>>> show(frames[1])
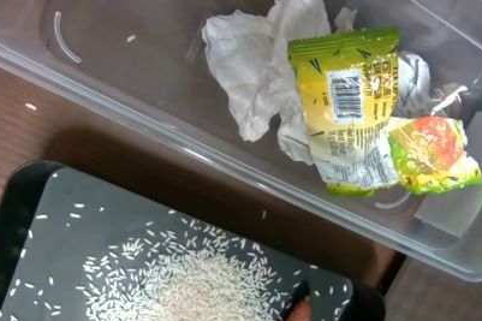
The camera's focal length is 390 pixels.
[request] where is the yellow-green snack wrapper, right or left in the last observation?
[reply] right
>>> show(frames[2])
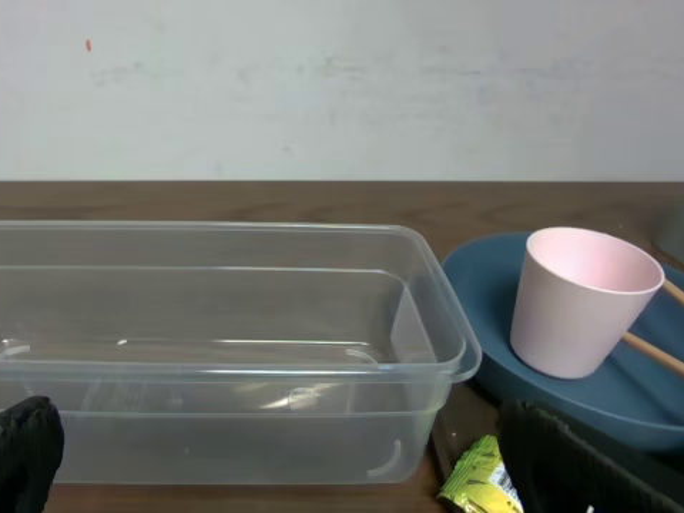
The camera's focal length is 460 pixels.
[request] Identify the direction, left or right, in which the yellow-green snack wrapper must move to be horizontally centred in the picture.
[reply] left
